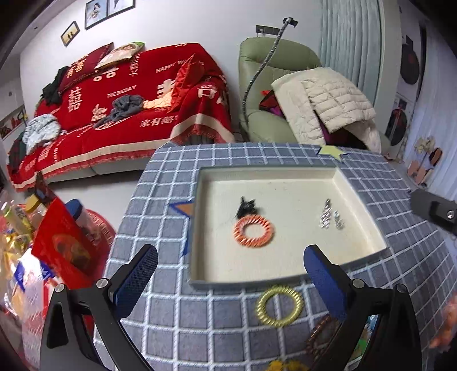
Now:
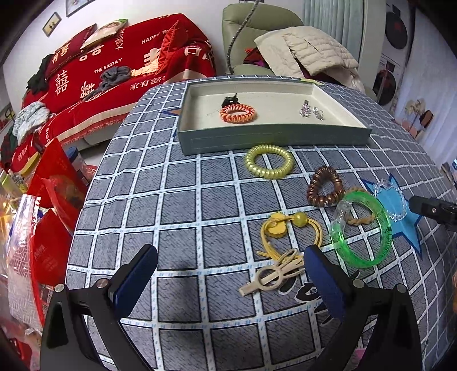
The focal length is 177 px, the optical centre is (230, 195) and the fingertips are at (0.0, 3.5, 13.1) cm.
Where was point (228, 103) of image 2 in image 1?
[243, 211]
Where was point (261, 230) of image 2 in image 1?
out of view
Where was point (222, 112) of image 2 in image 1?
[237, 230]
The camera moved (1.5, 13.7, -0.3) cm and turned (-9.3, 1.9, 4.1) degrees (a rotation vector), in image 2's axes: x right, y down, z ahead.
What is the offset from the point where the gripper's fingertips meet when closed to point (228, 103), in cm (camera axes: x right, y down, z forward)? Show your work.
Match in image 1: (243, 211)
Lens distortion: too large to triangulate
Estimated depth ≈ 26.8 cm
Right of the camera ≈ -0.4 cm
Down from the camera ≈ -15.5 cm
Offset = (right, down, depth) - fingertips = (-0.4, -15.5, 26.8) - (0.0, 3.5, 13.1) = (-0.4, -19.0, 13.7) cm
Is that point where the fingertips would close? no
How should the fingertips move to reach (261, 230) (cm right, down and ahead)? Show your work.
Match in image 1: out of view, so can't triangulate
Estimated depth ≈ 14.2 cm
Right of the camera = (x - centre x) · depth / focal length = (261 - 230) · 14.2 / 177 = 2.5 cm
Down from the camera = (y - centre y) · depth / focal length = (230 - 195) · 14.2 / 177 = 2.8 cm
Offset = (right, down, depth) - fingertips = (2.5, 2.8, 14.2) - (0.0, 3.5, 13.1) = (2.5, -0.7, 1.1) cm
Is that point where the fingertips would close? maybe
